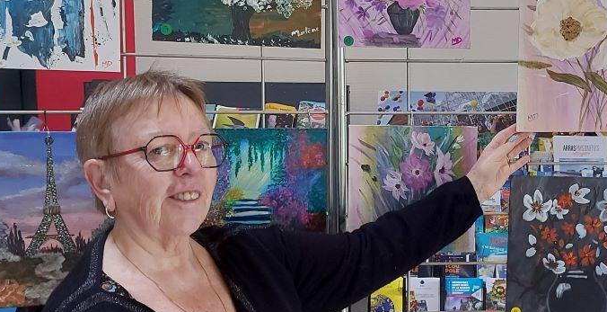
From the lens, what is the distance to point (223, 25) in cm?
150

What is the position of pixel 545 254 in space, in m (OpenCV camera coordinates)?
(0.62, 0.25, 1.59)

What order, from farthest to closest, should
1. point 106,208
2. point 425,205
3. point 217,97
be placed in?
point 217,97
point 425,205
point 106,208

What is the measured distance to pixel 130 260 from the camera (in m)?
1.25

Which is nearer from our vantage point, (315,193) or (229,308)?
(229,308)

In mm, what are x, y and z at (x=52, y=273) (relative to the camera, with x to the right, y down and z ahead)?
(-584, 276, 1563)

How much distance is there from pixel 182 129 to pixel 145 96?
9 cm

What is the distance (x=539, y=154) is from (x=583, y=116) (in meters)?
0.63

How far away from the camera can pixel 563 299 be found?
1.59m

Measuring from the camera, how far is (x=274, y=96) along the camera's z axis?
93.1 inches

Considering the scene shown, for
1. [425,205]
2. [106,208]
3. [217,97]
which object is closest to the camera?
[106,208]

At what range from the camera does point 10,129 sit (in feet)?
7.08

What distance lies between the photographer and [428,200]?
1.51 m

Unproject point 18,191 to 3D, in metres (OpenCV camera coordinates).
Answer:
(-0.65, 0.08, 1.54)

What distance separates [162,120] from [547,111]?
900 millimetres

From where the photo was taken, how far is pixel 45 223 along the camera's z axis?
1551mm

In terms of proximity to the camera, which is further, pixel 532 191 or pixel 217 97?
pixel 217 97

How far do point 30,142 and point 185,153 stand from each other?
1.61 feet

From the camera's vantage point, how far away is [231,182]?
1.58 m

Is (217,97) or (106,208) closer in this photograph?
(106,208)

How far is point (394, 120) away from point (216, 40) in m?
0.77

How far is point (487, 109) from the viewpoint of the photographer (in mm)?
1990

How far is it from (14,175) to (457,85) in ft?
5.79
